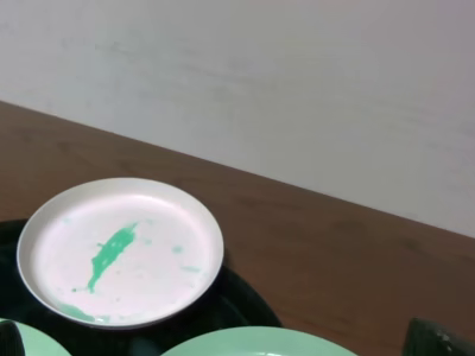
Query: Quick one: the plate seen at 120,249 narrower than 7.5 centimeters?
Result: no
Query: Considering only horizontal position, should the plate seen at 120,249 be moved right or left to be centred in the frame?
Result: right
